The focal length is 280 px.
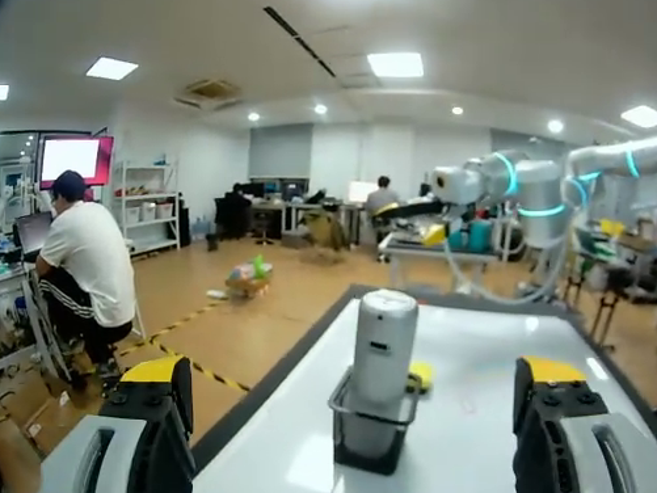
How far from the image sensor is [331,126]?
5132 millimetres

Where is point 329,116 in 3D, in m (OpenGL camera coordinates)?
(-0.017, 2.445, -4.820)

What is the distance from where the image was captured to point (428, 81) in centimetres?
307.9

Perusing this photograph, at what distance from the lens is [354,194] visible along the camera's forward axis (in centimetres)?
488.3

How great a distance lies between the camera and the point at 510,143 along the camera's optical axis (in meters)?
4.018

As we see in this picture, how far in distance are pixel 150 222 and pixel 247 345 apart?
321.5 centimetres

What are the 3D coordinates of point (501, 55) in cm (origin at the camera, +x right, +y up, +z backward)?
(173.4, 200.0, -195.1)

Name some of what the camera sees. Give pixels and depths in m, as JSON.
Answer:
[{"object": "probe", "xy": [379, 335], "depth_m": 0.203}]

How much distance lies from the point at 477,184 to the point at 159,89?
14.709ft

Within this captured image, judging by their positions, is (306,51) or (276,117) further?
(276,117)

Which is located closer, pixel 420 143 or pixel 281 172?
pixel 420 143

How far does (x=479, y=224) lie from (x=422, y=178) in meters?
3.541

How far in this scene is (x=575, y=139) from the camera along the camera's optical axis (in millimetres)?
3368

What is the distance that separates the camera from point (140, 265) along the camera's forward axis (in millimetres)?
3391

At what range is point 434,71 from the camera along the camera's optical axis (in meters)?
2.727

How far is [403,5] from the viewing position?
155.5cm

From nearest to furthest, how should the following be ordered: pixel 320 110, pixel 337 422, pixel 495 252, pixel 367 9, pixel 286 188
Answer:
pixel 337 422, pixel 495 252, pixel 367 9, pixel 320 110, pixel 286 188

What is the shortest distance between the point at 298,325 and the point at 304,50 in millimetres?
2797
